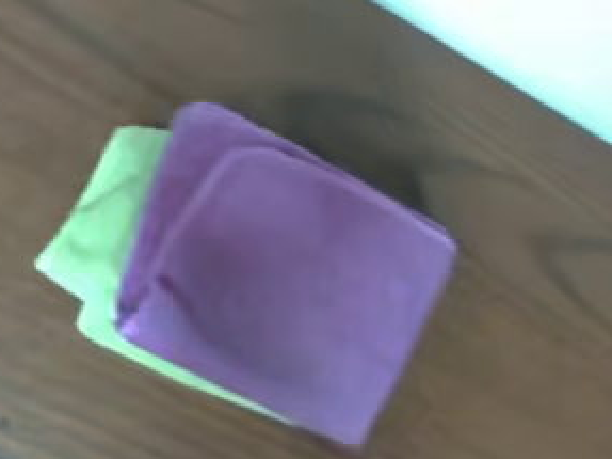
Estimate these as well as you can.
The cloth near (288, 270) width? 145 mm
Tell me the distance between the camera and the cloth near (288, 270). 326 mm
